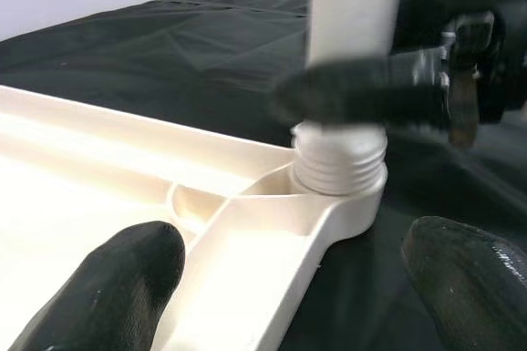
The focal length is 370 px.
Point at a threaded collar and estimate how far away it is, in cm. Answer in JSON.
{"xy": [341, 161], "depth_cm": 16.8}
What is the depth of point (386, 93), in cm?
13.5
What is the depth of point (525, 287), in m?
0.063
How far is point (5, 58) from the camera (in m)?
0.415
